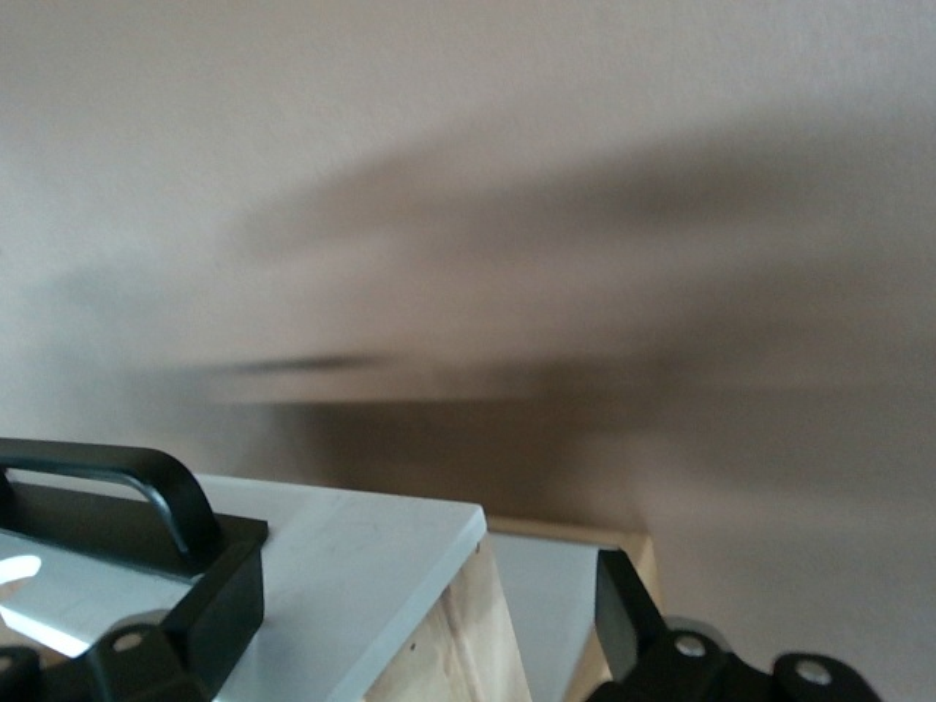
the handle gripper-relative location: left: 3.4 inches; up: 0.9 inches; forward: 0.3 inches
